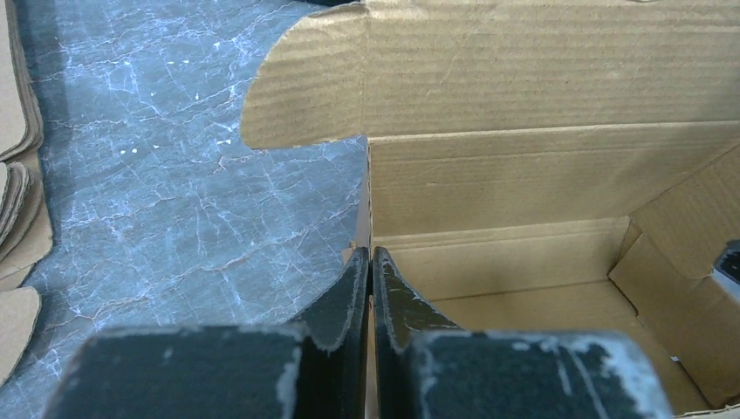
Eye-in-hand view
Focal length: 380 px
At what distance from the camera does pixel (279, 107) appear?
A) 7.0 cm
B) 10.3 cm
=> B) 10.3 cm
Give me the depth of pixel (653, 263).
A) 21.7 cm
B) 45.0 cm
=> A) 21.7 cm
What's the camera's distance to pixel (154, 230)?
A) 109.2 cm
B) 23.4 cm
C) 235.6 cm
D) 50.6 cm
=> B) 23.4 cm
